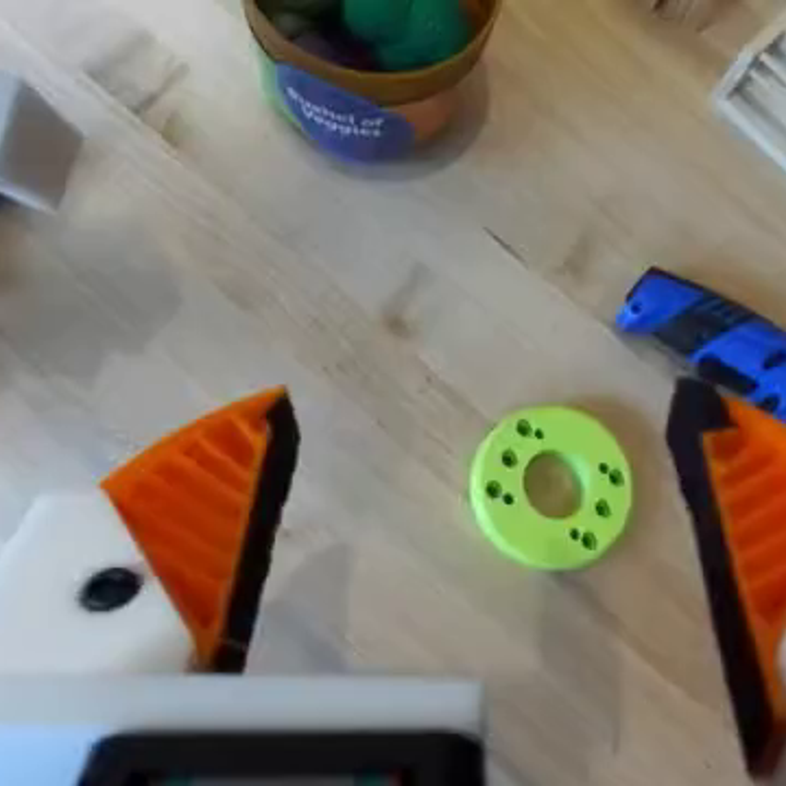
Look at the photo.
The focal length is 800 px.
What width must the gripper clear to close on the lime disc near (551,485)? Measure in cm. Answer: approximately 8.9 centimetres
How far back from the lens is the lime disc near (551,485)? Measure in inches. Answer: approximately 17.3 inches
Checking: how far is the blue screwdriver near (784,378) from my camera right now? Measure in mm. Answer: approximately 451 millimetres
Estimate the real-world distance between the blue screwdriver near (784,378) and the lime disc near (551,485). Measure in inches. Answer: approximately 5.7 inches
